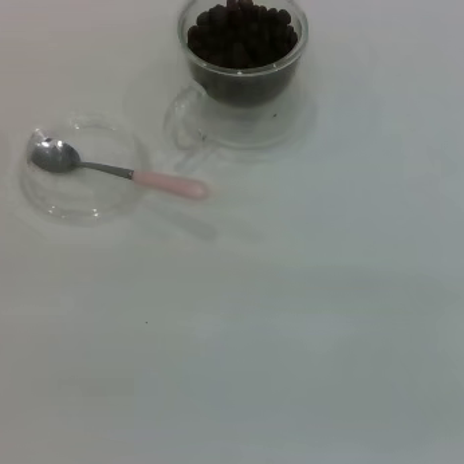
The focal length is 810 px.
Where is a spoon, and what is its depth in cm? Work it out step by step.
Pixel: (56, 157)
Endpoints: (32, 150), (207, 194)
Size in the image = √((207 − 32)² + (194 − 150)²) = 180 px
True size ≈ 12.7 cm
Distance = focal length × true size ÷ size in the image = 810 × 12.7 ÷ 180 = 57.1 cm
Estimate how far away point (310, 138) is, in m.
0.60
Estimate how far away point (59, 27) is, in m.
0.64
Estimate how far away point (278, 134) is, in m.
0.60
